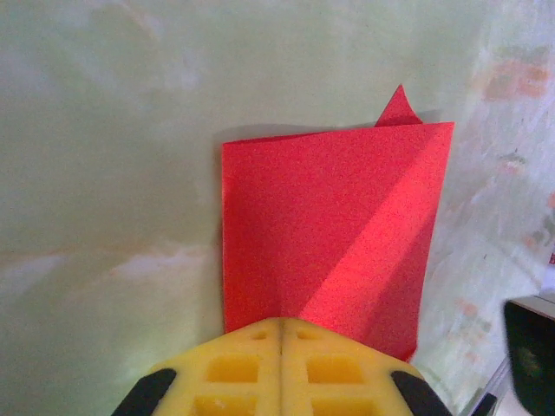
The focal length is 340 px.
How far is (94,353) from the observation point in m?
0.06

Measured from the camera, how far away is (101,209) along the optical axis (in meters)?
0.06

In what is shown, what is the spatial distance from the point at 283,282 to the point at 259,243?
16 millimetres

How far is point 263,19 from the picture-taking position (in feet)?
0.22

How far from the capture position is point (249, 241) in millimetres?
78

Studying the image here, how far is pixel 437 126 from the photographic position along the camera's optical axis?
0.12 m

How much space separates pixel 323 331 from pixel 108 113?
0.210 feet

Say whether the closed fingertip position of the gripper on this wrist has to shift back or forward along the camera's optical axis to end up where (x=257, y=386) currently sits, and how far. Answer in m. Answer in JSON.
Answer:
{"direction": "back", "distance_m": 0.036}

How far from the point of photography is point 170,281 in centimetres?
6.8

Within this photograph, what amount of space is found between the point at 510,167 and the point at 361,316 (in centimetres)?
16.6

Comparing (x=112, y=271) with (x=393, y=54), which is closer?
(x=112, y=271)

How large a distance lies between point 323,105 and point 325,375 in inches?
2.47

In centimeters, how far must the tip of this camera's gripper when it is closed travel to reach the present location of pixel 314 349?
2.4

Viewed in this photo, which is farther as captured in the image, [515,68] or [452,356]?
[452,356]

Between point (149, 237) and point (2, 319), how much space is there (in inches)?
0.94

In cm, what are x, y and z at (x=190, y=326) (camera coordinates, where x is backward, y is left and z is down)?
(-7.4, 1.9, 2.6)

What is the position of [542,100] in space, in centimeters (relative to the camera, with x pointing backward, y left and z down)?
(-22.8, -17.9, -7.3)

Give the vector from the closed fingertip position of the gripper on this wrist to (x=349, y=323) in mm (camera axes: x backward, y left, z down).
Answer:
(-23, -24, 11)

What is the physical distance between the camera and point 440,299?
189 millimetres

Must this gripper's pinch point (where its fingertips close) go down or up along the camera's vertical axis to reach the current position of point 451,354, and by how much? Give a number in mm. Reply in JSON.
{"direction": "down", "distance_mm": 73}

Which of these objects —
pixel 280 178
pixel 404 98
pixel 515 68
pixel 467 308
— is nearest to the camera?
pixel 280 178

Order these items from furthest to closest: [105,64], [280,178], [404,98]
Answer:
[404,98] → [280,178] → [105,64]

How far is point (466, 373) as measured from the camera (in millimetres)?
291

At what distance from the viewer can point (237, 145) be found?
0.07 meters

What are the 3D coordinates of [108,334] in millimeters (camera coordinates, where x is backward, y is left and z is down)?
(-62, 31, 23)

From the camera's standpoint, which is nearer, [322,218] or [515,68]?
[322,218]

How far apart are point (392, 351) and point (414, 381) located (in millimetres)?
101
